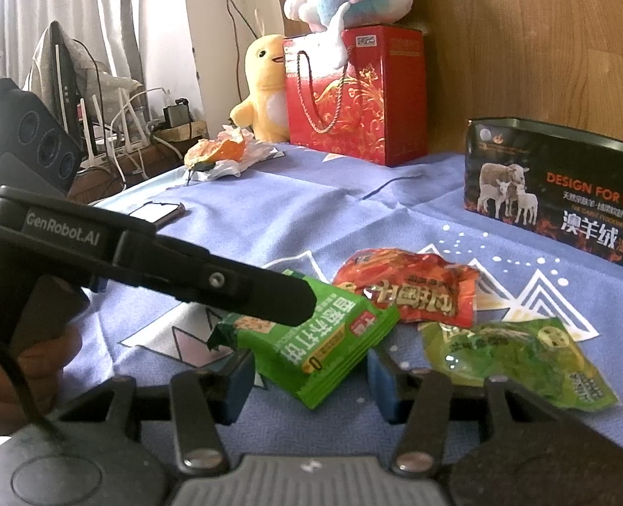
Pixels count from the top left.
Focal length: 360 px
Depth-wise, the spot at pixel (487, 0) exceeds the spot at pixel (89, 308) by 11.7 cm.
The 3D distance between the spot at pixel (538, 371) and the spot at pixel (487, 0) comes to 47.5 cm.
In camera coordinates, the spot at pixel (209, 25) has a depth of 67.9 cm.
